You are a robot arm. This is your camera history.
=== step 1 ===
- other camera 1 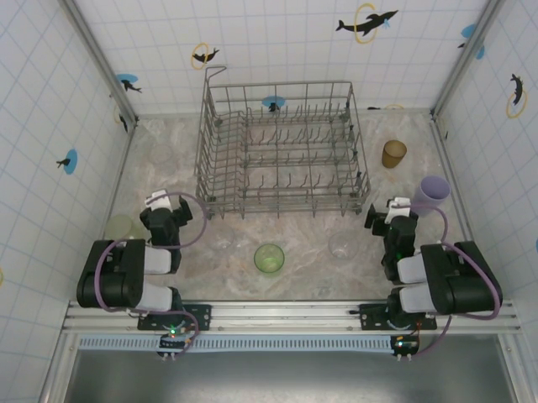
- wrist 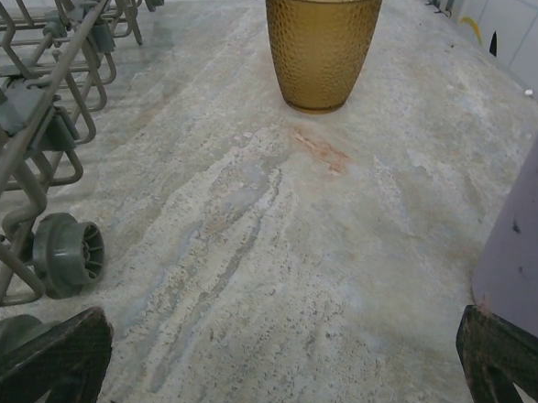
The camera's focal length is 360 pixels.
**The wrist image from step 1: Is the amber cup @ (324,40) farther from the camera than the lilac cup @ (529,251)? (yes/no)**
Yes.

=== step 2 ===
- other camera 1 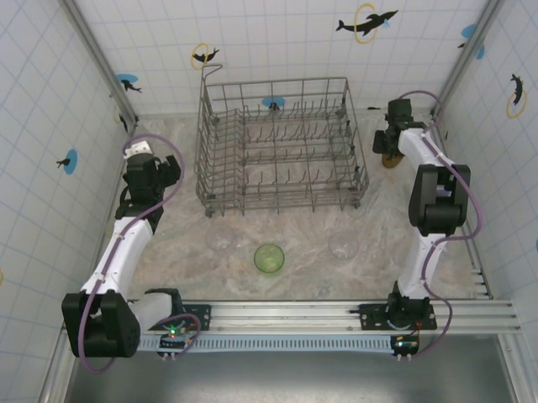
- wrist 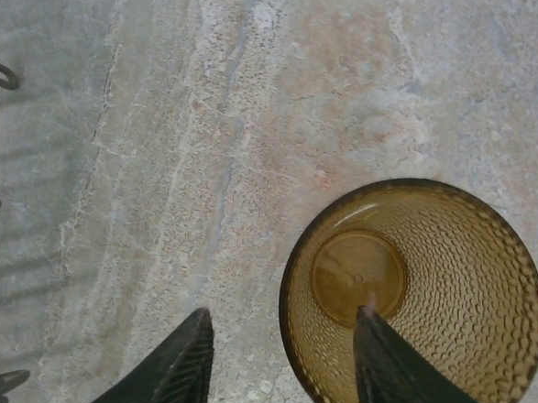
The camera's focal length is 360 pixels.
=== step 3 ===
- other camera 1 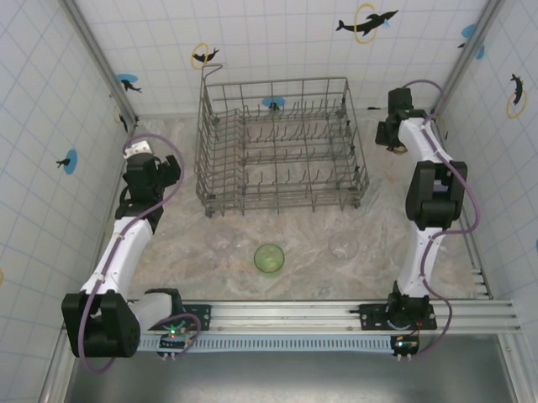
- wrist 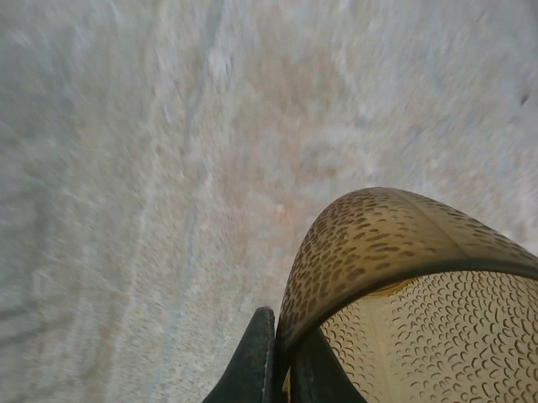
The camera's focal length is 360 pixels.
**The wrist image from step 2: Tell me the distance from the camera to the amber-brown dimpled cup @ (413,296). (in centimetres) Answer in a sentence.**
In camera coordinates, the amber-brown dimpled cup @ (413,296) has a depth of 16.4 cm.

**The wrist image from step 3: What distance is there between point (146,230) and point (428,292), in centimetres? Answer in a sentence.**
The distance from point (146,230) to point (428,292) is 14.2 cm.

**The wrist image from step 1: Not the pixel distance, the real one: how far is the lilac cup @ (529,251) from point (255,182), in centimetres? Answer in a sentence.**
The direct distance between the lilac cup @ (529,251) and point (255,182) works out to 13.5 cm.

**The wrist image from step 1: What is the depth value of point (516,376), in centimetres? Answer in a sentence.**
Point (516,376) lies at roughly 7.1 cm from the camera.

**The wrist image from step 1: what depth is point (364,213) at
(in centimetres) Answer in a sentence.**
Point (364,213) appears at a camera distance of 19.3 cm.

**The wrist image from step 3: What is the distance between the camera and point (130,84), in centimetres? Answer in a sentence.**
Measured from the camera, point (130,84) is 20.3 cm away.

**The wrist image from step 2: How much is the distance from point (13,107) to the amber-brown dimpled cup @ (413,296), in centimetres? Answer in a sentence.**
A straight line from point (13,107) to the amber-brown dimpled cup @ (413,296) would be 22.6 cm long.

